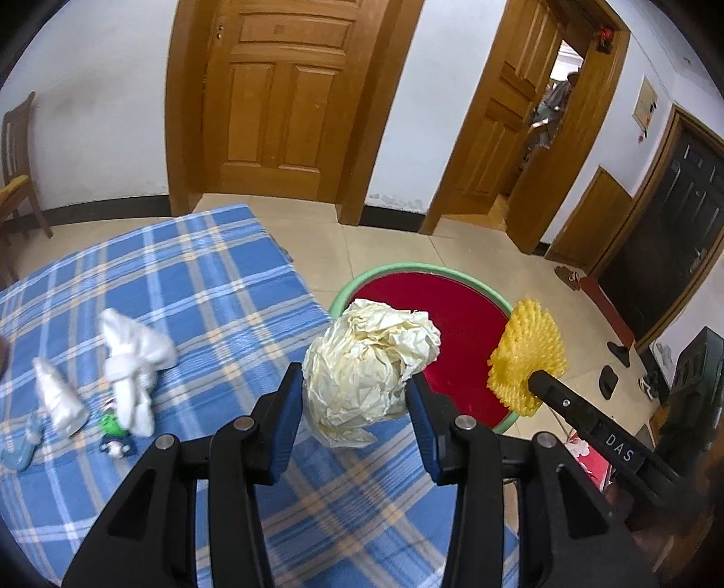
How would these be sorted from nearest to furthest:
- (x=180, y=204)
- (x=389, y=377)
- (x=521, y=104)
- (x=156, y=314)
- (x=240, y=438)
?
(x=240, y=438) < (x=389, y=377) < (x=156, y=314) < (x=180, y=204) < (x=521, y=104)

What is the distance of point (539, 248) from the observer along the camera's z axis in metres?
1.759

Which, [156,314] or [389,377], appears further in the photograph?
[156,314]

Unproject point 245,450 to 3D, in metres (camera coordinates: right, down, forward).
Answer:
(-0.032, 0.043, 0.066)

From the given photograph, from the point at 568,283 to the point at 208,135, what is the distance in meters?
2.488

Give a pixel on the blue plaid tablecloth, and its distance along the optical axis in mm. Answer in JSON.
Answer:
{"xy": [190, 289], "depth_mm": 234}

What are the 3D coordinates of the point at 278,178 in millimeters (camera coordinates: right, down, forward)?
(-430, -651, 1360)

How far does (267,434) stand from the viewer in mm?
72

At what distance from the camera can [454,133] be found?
3.566 ft

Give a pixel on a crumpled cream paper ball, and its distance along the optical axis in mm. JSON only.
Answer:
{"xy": [369, 368], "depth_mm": 96}

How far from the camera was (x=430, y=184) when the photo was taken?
1294 millimetres

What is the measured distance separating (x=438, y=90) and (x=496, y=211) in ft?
4.967

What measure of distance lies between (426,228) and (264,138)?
100.2 centimetres

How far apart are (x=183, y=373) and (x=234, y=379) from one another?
0.043 m

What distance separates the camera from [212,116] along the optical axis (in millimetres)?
1029

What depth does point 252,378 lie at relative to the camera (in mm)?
194

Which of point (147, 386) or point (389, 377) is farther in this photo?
point (147, 386)

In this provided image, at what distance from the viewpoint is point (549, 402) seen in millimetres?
151

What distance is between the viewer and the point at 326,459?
16.6 centimetres
